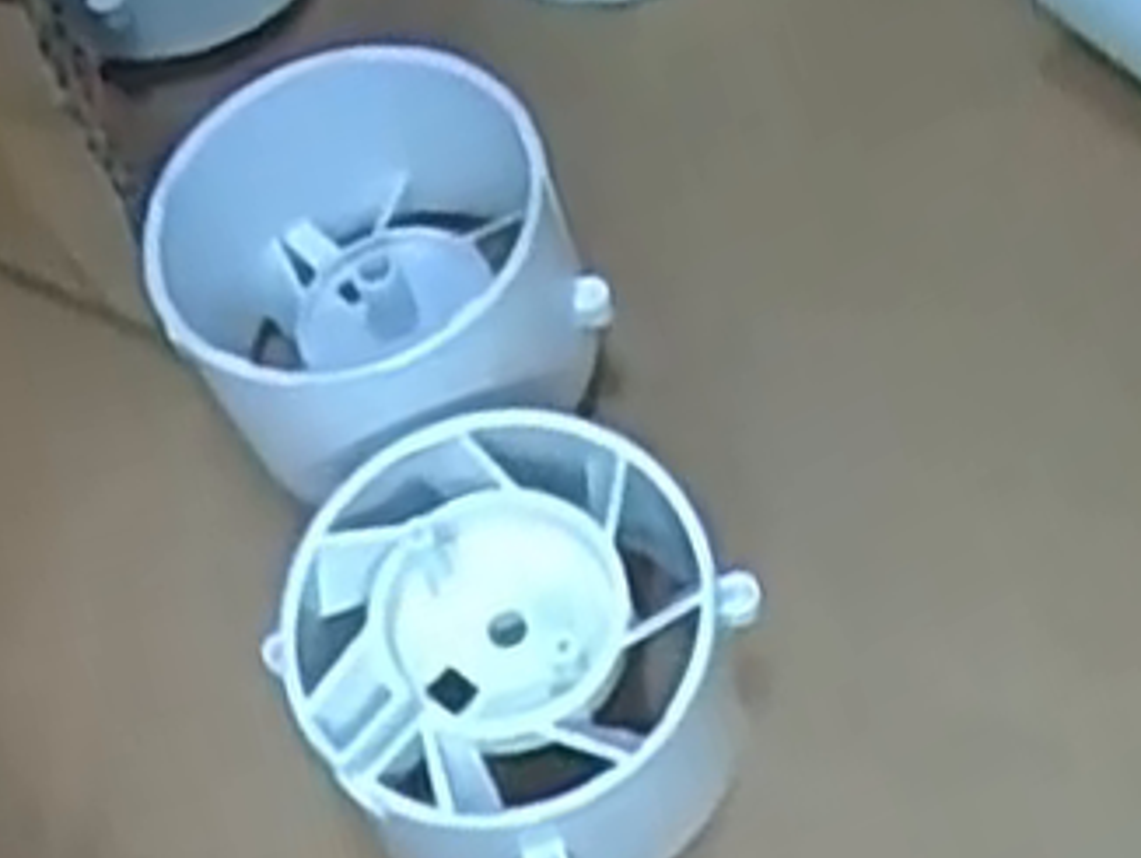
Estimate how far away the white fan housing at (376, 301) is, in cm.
29.0
